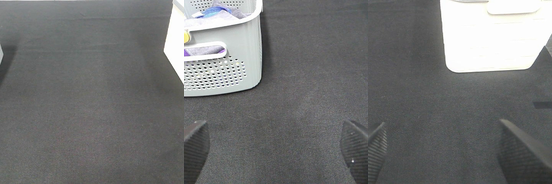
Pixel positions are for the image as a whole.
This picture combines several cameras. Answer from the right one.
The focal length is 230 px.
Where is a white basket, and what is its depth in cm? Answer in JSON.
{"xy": [489, 46], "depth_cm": 41.7}
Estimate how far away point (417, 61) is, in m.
0.523
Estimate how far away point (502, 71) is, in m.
0.485
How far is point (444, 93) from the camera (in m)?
0.452
